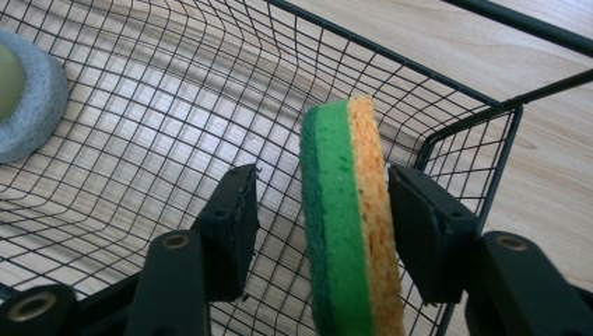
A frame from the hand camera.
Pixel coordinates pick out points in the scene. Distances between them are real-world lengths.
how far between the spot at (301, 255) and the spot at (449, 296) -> 124 mm
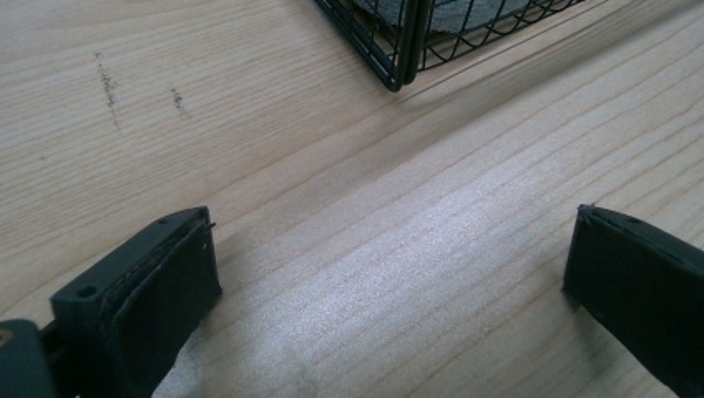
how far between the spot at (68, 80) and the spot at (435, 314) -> 151 mm
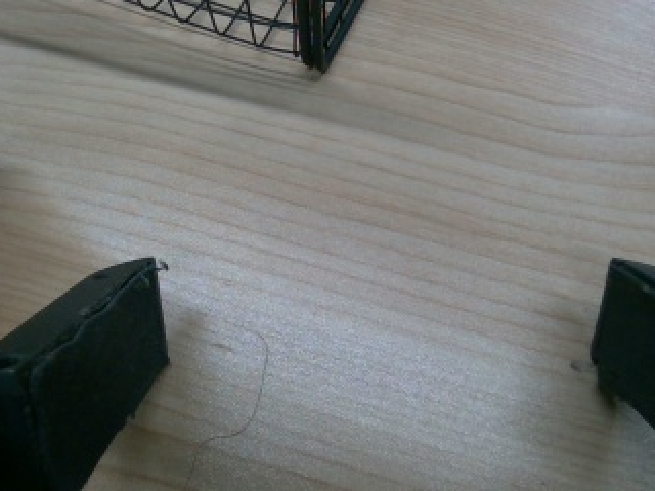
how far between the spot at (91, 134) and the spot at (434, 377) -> 110 mm
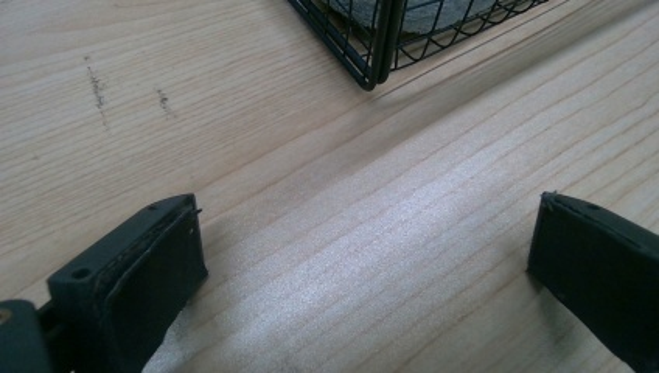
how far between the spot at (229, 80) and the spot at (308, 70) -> 31 mm
